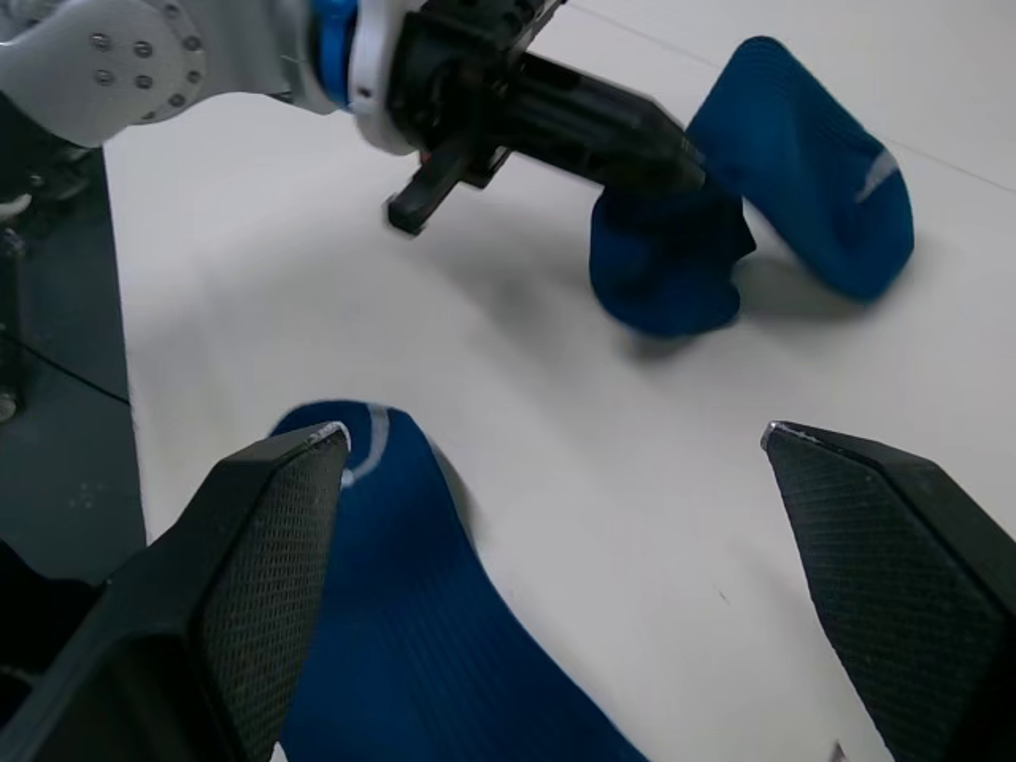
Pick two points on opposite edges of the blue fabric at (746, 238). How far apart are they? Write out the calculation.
Actual size ≈ 12.0 cm
Edge pixels: (660, 333), (856, 121)
Size in the image = √((856 - 660)² + (333 - 121)²) = 289 px
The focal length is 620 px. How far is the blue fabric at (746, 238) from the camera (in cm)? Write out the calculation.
Depth = focal length × actual size / size in the image = 620 × 12.0 / 289 = 25.7 cm
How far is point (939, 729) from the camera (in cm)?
6.4
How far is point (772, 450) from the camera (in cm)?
10.5
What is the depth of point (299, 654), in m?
0.078
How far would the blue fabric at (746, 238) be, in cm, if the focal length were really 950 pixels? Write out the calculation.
Depth = focal length × actual size / size in the image = 950 × 12.0 / 289 = 39.4 cm
